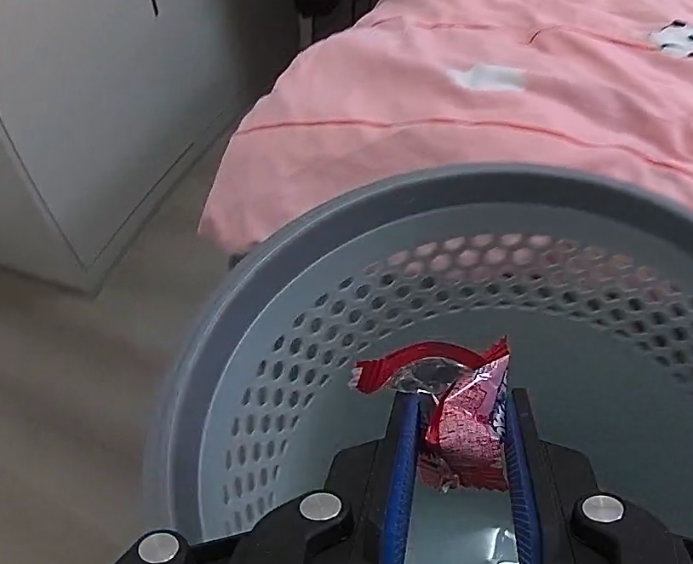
The distance between the lens and the pink bed @ x=671, y=63 is 47.1 cm.
The camera's distance to the red snack wrapper @ x=460, y=423 comes out to 10.6 cm.
Measured from the camera, the grey perforated basket @ x=626, y=253 is 22.6 cm away.
Of the two, the spot at pixel x=60, y=469 and the spot at pixel x=587, y=275, the one nearest the camera is the spot at pixel x=587, y=275.
The spot at pixel x=392, y=119 lies at roughly 47.1 cm from the camera.
From the camera's viewpoint, the closer of the spot at pixel x=678, y=175 and the spot at pixel x=175, y=210 is the spot at pixel x=678, y=175.
The spot at pixel x=428, y=93 lies at roughly 47.2 cm from the camera.
